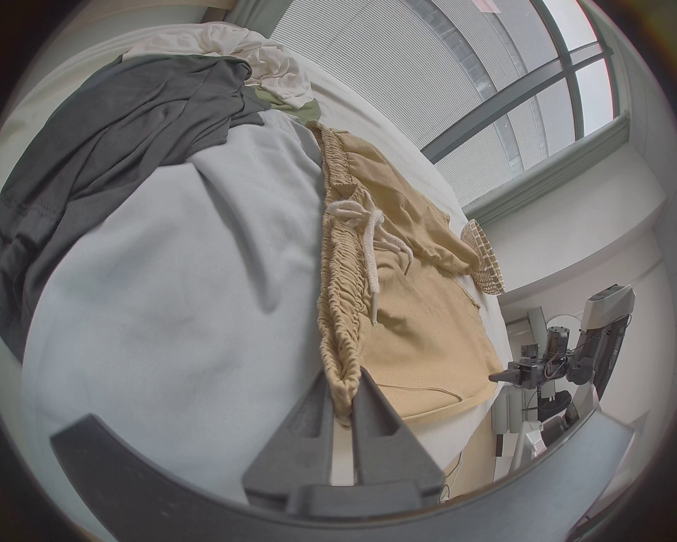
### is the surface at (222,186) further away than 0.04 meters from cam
Yes

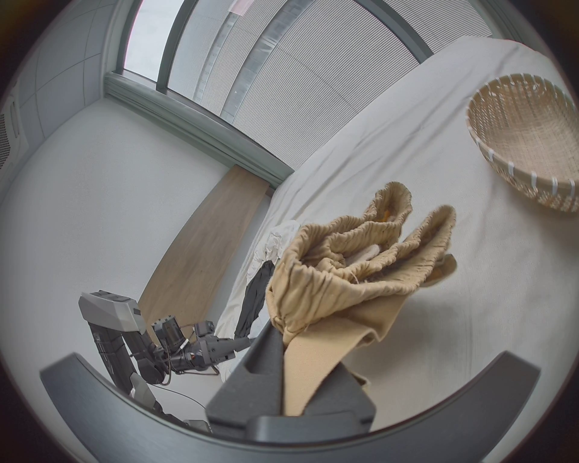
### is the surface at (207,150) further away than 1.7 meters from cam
No

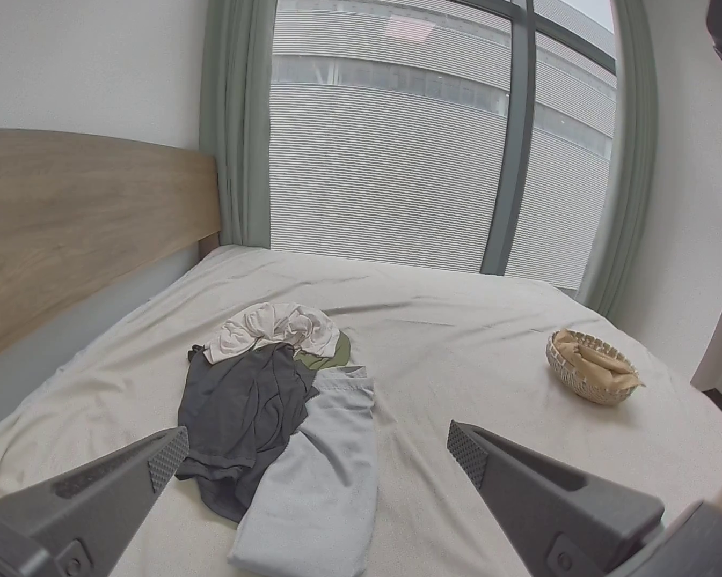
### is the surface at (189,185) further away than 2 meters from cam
No

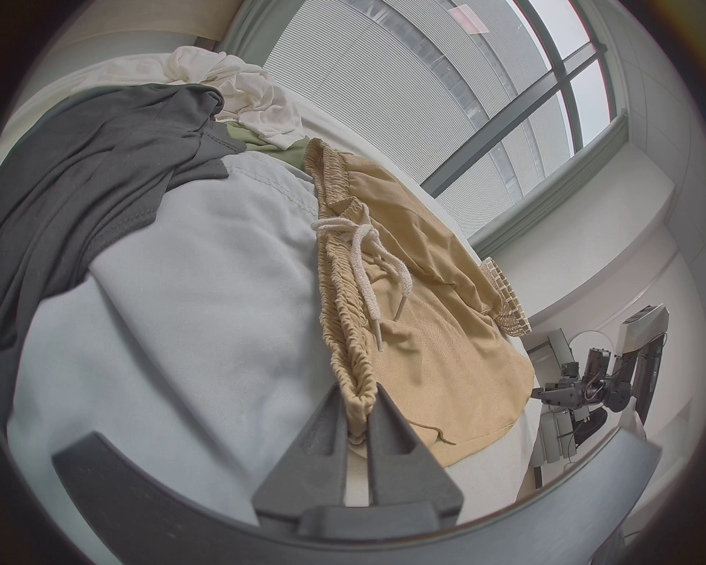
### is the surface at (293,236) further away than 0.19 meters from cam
No

